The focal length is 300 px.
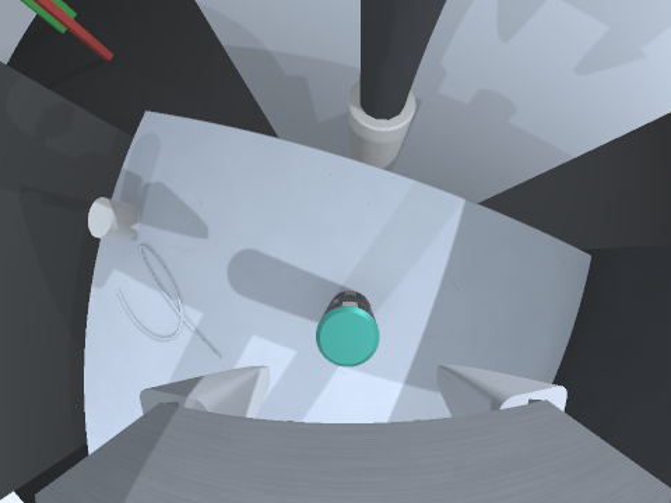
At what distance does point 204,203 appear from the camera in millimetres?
390

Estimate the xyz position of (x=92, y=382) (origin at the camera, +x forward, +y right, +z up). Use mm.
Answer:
(398, -450, -237)

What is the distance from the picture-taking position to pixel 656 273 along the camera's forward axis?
0.214 m

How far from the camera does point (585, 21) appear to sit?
0.190m

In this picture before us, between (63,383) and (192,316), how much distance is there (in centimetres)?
79.1

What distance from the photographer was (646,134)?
116.4 centimetres

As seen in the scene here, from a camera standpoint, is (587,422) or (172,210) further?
(172,210)

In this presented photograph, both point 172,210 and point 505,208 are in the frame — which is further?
point 505,208

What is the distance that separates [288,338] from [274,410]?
110 mm

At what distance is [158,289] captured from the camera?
391 millimetres

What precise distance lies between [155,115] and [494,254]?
554 mm

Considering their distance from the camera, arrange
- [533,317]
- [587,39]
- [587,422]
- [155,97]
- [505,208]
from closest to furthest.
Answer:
[587,39] < [587,422] < [533,317] < [505,208] < [155,97]

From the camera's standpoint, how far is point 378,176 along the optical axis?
376 mm

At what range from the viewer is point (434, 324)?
0.367m

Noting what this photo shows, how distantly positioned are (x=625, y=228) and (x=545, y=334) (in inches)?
63.25

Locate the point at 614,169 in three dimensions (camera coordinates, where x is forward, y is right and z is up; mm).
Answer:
(1185, 1612, 482)

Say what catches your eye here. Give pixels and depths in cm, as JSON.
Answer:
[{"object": "cylinder", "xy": [113, 220], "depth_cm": 33.6}, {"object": "can", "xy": [348, 330], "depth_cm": 24.0}]

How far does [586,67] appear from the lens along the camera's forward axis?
255 mm
